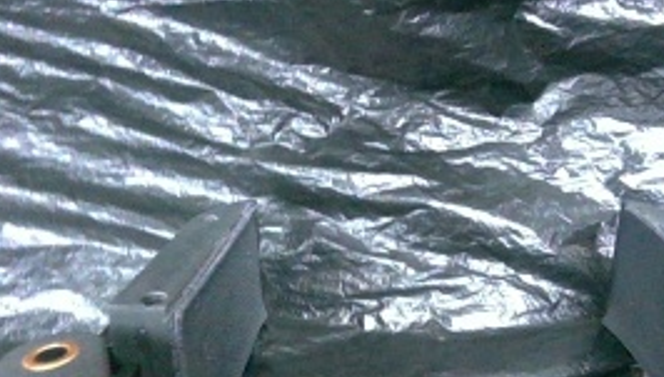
Depth to the spot at 468,123, please.
=> The camera is 149 mm from the spot at 468,123.
Estimate the true distance between the spot at 91,183 and the spot at 525,193.
=> Somewhere around 116 mm.
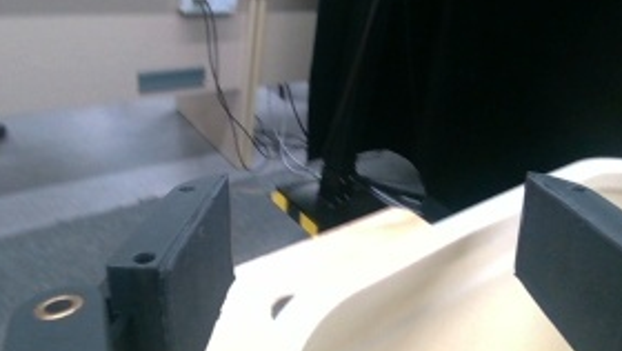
Depth to the spot at 492,81, please.
=> The camera is 1326 mm from the spot at 492,81.
Estimate the true distance between the spot at 92,1 and the spot at 18,178.
=> Somewhere around 675 mm.
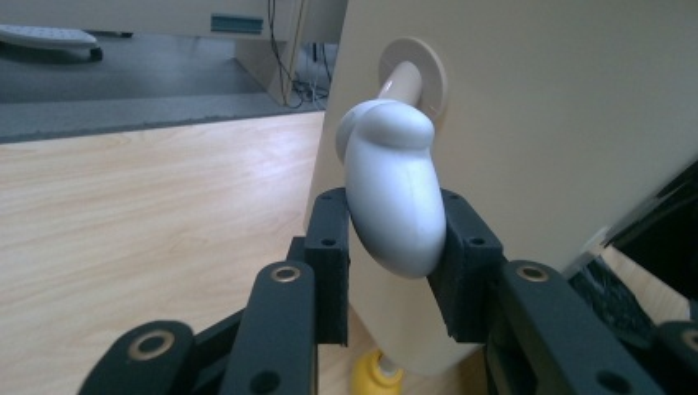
Depth to the spot at 79,288, please.
=> The camera is 258 mm from the spot at 79,288.
Estimate the true distance between the spot at 79,288 and the spot at 305,84.
=> Somewhere around 1886 mm.
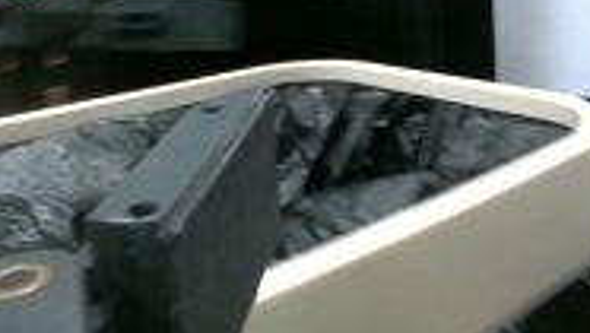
Depth to the spot at 372,49, please.
=> The camera is 1774 mm from the spot at 372,49.
Estimate the true distance between the spot at 372,49 and the spot at 559,23.
=> Somewhere around 498 mm.
